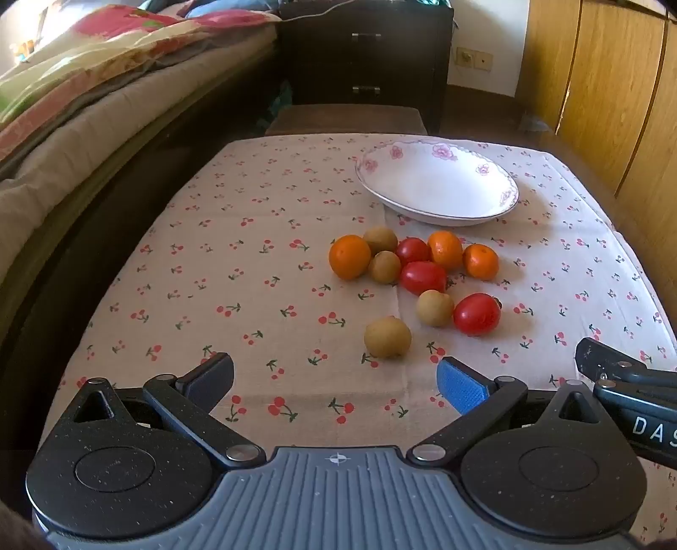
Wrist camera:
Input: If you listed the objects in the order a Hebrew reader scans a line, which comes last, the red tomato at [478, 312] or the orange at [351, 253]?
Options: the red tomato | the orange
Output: the orange
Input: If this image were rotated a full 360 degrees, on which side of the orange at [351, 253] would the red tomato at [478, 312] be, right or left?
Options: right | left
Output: right
